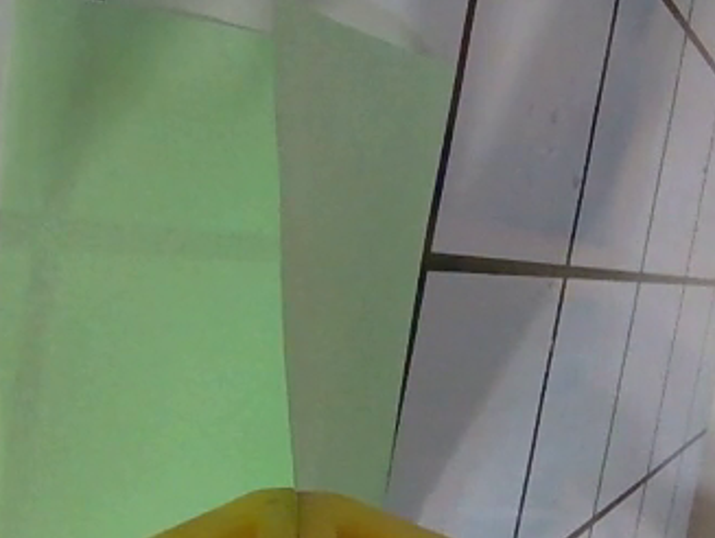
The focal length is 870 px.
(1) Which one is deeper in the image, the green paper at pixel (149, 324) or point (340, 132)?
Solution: point (340, 132)
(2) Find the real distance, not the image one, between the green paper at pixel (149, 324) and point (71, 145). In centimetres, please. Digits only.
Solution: 2.8
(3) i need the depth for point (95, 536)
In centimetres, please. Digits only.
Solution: 11.2
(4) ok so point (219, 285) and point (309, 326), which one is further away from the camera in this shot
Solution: point (309, 326)
